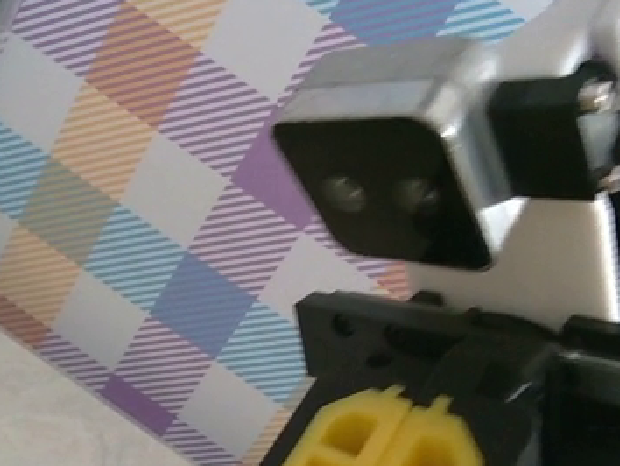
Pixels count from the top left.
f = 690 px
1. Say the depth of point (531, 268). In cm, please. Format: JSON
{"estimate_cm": 15.9}
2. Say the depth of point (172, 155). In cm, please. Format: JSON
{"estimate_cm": 69.3}
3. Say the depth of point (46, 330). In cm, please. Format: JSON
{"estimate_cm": 76.6}
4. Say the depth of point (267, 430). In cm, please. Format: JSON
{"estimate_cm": 74.8}
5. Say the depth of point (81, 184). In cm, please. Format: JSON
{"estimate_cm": 71.7}
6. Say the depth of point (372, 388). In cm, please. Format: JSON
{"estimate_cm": 15.2}
